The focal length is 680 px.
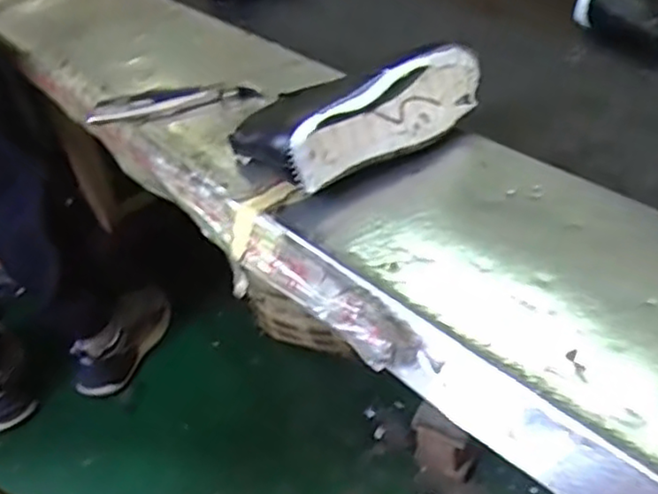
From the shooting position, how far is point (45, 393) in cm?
134.8

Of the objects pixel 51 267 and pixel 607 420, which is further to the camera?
pixel 51 267

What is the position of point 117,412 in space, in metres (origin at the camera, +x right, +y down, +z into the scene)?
(-0.404, 0.316, 1.305)

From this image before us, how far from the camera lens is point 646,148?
696mm

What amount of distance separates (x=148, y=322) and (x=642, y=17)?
3.484 feet

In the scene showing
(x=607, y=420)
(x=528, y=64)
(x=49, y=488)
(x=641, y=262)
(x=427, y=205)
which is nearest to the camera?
(x=607, y=420)

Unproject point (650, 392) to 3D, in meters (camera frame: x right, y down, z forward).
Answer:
(0.206, 0.093, 0.440)

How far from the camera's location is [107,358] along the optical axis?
1.33 meters

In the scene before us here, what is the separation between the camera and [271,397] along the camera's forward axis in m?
1.31

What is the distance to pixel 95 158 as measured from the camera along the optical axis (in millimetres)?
1597

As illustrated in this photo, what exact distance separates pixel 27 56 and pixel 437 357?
731mm

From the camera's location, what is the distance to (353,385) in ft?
4.28

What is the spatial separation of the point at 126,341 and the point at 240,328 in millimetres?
230

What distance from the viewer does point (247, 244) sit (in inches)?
25.15

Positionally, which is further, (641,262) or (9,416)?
(9,416)

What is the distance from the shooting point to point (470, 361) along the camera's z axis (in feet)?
1.58

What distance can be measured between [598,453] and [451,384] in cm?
10.7

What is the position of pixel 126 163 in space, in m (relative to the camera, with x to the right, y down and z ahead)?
(-0.235, -0.097, 0.791)

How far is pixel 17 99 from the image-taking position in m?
1.16

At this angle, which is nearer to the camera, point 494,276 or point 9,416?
point 494,276

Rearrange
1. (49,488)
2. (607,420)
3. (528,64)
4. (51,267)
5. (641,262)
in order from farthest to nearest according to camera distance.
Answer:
(51,267), (49,488), (528,64), (641,262), (607,420)

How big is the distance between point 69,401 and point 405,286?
98.9 centimetres

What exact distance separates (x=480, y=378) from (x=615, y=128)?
15.24 inches
